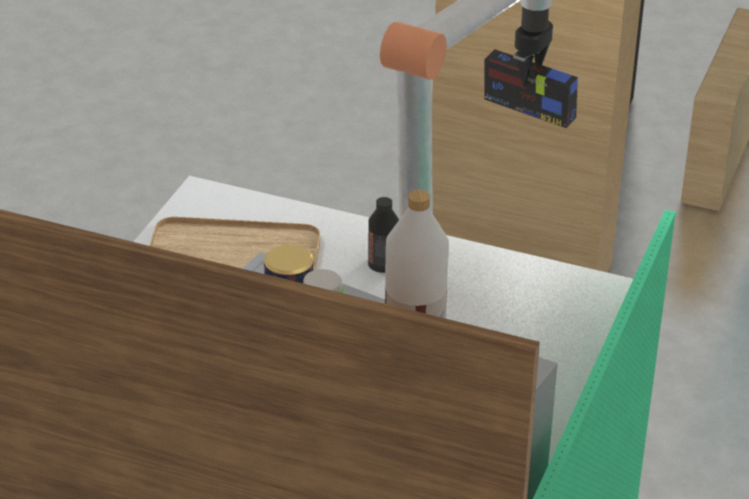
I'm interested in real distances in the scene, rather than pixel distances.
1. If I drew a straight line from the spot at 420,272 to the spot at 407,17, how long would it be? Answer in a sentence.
The direct distance between the spot at 420,272 and the spot at 407,17 works out to 3.40 metres.
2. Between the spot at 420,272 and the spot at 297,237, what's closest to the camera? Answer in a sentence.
Of the spot at 420,272 and the spot at 297,237, nearest the camera position is the spot at 420,272.
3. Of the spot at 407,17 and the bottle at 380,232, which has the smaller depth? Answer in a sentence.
Out of the spot at 407,17 and the bottle at 380,232, closest to the camera is the bottle at 380,232.
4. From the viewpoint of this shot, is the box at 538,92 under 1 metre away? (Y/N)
N.
